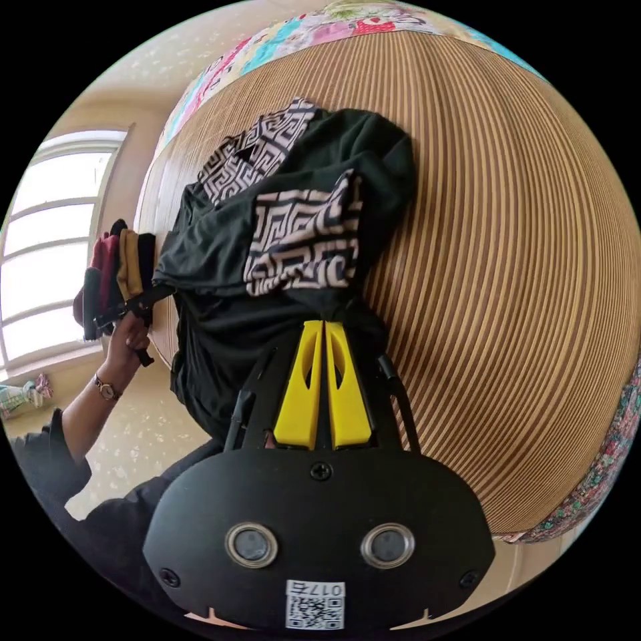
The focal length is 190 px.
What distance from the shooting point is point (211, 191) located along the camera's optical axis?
251 millimetres

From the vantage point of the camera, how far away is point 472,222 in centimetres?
10.8

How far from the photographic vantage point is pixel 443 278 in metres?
0.131

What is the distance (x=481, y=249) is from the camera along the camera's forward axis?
0.110 m

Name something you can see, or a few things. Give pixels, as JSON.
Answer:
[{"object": "window", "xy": [41, 247]}, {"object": "floral cloth", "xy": [603, 478]}, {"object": "patterned sleeve panel", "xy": [304, 244]}]

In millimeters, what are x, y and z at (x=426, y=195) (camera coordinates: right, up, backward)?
(92, 113, -121)

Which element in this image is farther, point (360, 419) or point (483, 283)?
point (483, 283)

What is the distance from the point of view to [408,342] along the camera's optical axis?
0.153 meters

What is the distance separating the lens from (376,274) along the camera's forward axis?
15.7 centimetres

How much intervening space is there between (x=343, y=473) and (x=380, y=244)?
158mm

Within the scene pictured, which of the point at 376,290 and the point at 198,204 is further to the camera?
the point at 198,204

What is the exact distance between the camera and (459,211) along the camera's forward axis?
0.112 m

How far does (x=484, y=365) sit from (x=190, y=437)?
154.6 cm

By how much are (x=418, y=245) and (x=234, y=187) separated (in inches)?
11.09

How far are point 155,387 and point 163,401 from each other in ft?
0.660

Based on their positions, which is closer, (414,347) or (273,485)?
(273,485)

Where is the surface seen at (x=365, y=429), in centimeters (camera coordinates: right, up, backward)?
(1.7, -3.8, -6.2)

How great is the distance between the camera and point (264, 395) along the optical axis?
0.239ft
